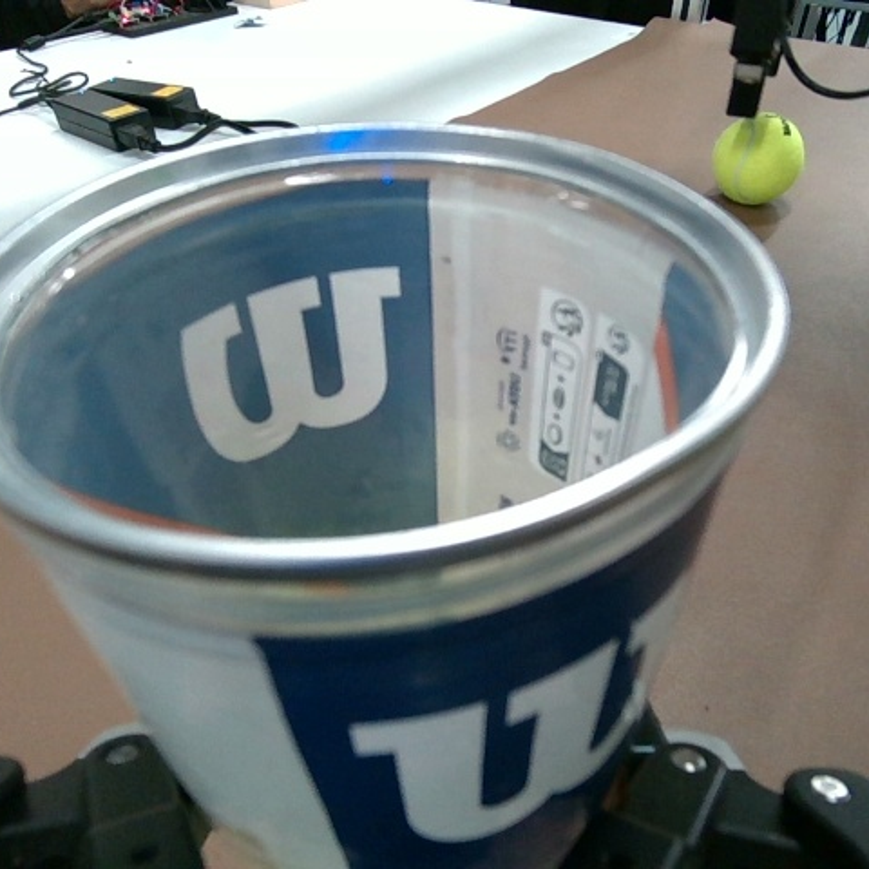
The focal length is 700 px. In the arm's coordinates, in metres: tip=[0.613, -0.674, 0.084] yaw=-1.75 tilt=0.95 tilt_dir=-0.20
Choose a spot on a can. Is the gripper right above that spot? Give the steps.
Can: pixel (350, 420)
Where the gripper would land: (437, 842)
Gap right in the picture ≈ -0.015 m
Gap up in the picture ≈ 0.034 m
Picture right, in the arm's axes = (cos(yaw), sin(yaw)) = (cos(-1.75), sin(-1.75)) = (-0.178, -0.984)
Picture up, in the arm's axes = (-sin(yaw), cos(yaw)) = (0.984, -0.178)
Move = gap right * picture right + gap up * picture up = -0.015 * (-0.178, -0.984) + 0.034 * (0.984, -0.178) = (0.036, 0.009) m
New position = tip + move = (0.613, -0.674) + (0.036, 0.009) = (0.649, -0.665) m
Length of the move = sqrt(0.036^2 + 0.009^2) = 0.037 m
Lined up (within 0.02 m)? 0.037 >= 0.02, so no
